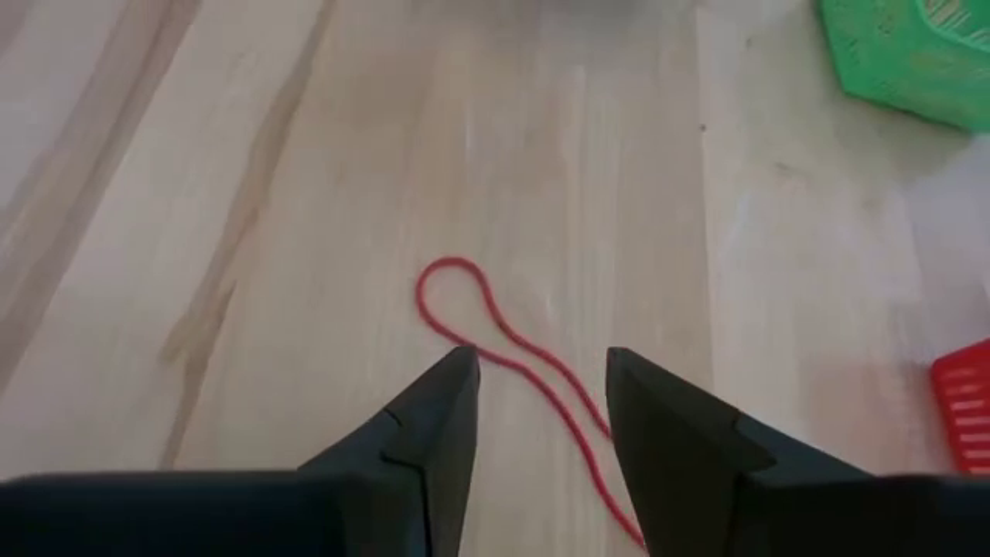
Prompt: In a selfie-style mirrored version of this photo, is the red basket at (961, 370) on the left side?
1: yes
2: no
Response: 1

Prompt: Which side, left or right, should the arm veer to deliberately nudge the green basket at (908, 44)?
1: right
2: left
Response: 1

